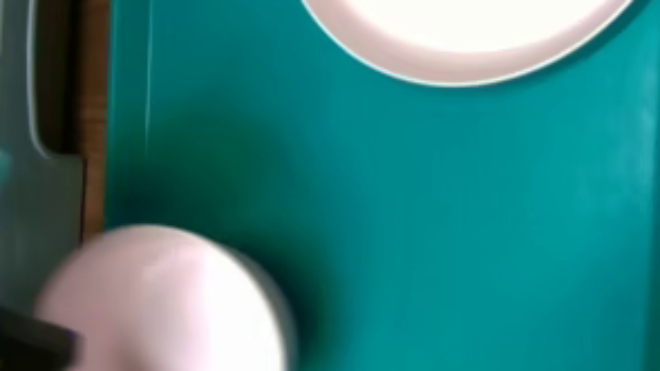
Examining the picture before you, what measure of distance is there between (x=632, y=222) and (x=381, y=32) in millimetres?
138

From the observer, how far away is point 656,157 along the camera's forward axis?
275 millimetres

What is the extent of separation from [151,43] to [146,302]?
142 millimetres

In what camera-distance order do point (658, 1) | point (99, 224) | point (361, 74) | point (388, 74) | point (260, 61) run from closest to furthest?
1. point (658, 1)
2. point (388, 74)
3. point (361, 74)
4. point (260, 61)
5. point (99, 224)

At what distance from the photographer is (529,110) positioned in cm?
30.2

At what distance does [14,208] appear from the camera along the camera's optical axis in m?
0.418

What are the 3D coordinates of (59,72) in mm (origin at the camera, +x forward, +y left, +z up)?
(440, 155, 66)

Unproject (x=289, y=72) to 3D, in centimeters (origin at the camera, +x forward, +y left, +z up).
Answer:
(36.6, 1.9, 5.7)

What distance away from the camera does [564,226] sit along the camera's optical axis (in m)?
0.296

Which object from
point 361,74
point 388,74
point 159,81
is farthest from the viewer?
point 159,81

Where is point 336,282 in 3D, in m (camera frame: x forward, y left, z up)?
(0.357, -0.004, -0.047)

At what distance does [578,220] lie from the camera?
29.3cm

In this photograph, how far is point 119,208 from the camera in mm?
422

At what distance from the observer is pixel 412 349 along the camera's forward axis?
0.337 metres

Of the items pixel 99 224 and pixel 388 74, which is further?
pixel 99 224

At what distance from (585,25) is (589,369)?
14.2 centimetres

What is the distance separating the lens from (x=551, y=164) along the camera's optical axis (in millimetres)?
298

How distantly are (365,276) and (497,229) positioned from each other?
2.79 inches

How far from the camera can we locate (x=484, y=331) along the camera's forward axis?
31.7 cm

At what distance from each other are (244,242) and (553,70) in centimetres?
18.2

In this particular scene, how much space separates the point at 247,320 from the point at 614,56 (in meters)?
0.209

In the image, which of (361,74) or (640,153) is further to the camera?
(361,74)

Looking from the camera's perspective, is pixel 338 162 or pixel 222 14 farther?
pixel 222 14
